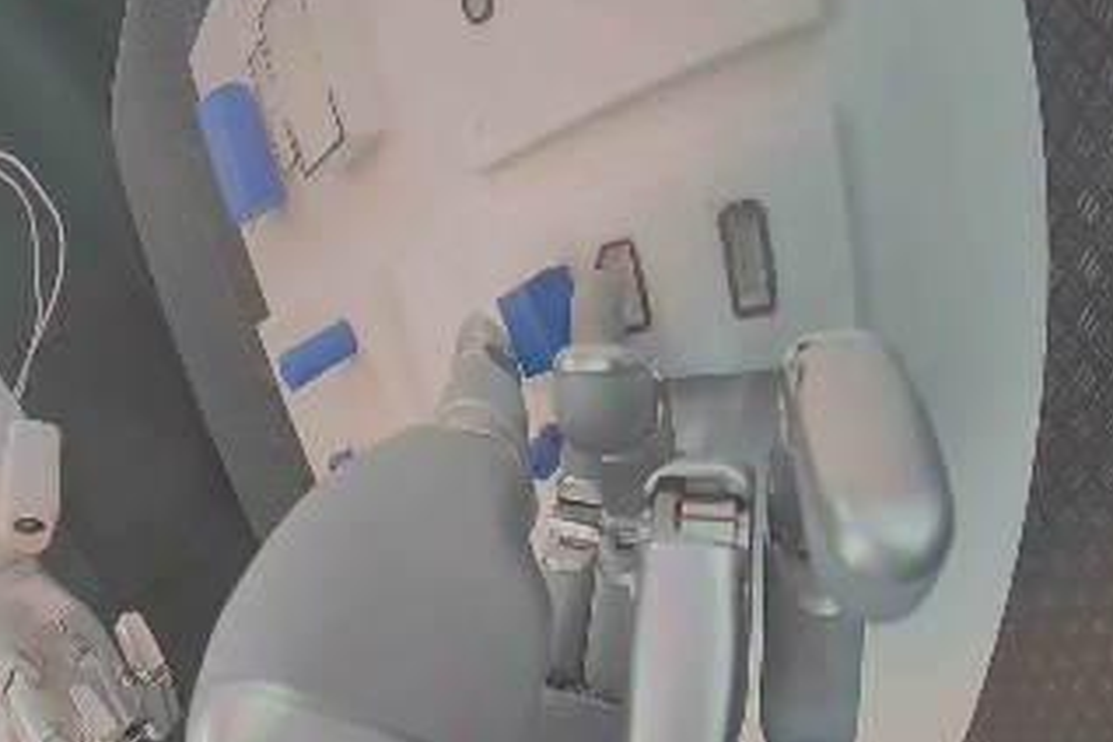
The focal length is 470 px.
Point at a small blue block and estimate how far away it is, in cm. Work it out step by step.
Position in the image: (229, 120)
Edge pixels: (220, 90), (260, 216)
Span in pixels = sqrt((260 - 220)^2 + (216 - 90)^2) = 132 px
Actual span: about 6.3 cm
Distance = focal length * actual span / span in pixels = 470 * 6.3 / 132 = 22.4 cm
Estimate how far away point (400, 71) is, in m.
0.159
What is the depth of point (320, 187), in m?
0.222
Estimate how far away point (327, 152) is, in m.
0.181
